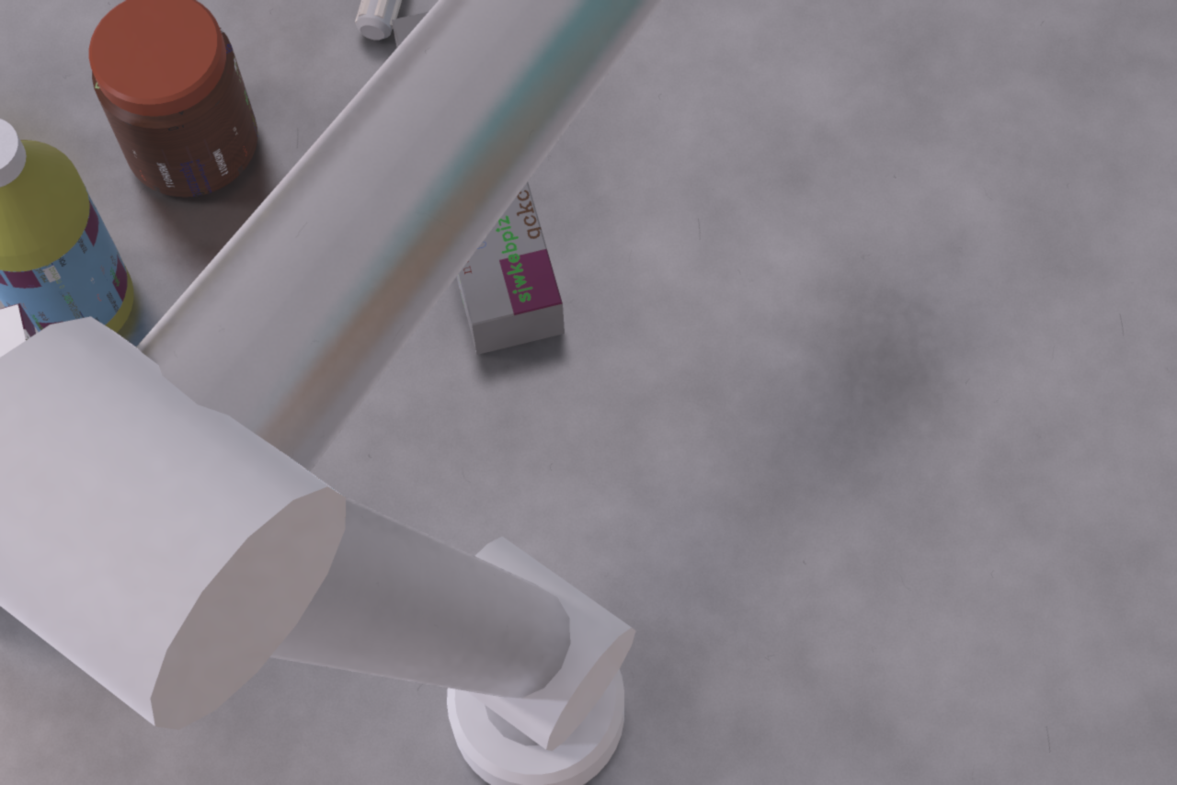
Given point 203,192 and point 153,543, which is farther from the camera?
point 203,192

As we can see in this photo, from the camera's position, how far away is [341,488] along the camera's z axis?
99.0 centimetres

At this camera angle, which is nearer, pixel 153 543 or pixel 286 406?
pixel 153 543

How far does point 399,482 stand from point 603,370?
0.119 meters

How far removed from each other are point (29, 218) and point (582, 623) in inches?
12.94

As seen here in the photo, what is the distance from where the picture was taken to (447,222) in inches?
18.84

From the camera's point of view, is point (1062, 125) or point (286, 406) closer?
point (286, 406)

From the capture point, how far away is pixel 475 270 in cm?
99.6

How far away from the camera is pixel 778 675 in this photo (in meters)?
0.948

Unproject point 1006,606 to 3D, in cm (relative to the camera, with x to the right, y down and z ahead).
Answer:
(20.3, 10.4, 95.9)

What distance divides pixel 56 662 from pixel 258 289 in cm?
56.5

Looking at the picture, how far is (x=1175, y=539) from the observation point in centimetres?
97.2

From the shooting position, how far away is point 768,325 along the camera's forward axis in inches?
40.23

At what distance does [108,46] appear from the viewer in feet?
3.227

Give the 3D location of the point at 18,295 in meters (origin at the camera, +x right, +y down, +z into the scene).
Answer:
(-0.278, -0.047, 0.961)

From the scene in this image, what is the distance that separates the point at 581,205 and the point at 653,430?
135mm

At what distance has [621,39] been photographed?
0.542m

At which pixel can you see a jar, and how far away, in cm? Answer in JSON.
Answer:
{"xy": [173, 96], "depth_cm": 97.2}
